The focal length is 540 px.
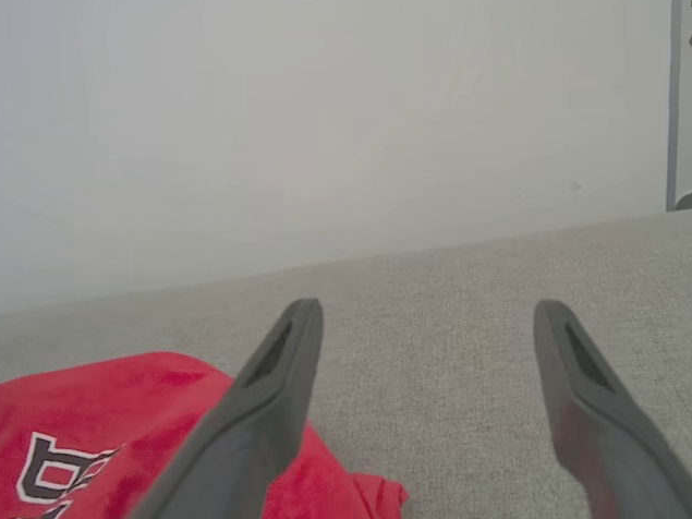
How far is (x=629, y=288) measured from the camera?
304 mm

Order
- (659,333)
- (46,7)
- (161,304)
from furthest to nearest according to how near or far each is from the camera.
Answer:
1. (46,7)
2. (161,304)
3. (659,333)

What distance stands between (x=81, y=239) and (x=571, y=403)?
679mm

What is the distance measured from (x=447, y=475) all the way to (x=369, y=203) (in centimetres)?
40.5

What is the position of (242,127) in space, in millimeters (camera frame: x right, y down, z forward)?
(-107, -139, 578)

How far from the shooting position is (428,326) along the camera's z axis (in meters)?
0.318

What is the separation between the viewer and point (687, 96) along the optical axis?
522mm

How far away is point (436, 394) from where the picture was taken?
268mm

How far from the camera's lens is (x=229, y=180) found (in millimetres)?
609

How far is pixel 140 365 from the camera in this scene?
0.905ft

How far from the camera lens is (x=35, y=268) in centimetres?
69.9

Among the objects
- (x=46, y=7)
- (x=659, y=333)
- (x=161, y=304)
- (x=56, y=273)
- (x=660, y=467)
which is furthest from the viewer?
(x=56, y=273)

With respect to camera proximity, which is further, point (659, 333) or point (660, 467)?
point (659, 333)

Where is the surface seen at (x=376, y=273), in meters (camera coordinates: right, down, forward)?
(0.023, 0.010, 0.405)

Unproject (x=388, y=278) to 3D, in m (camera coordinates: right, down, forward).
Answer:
(0.031, 0.014, 0.389)

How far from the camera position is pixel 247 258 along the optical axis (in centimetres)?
65.5

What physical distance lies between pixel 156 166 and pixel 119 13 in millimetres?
156

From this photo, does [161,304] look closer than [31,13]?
Yes

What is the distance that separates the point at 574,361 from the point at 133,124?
588 mm

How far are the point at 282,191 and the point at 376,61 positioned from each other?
176 mm

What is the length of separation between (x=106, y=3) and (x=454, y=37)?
0.337 meters

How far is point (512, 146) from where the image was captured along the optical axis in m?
0.553

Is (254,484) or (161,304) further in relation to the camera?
(161,304)
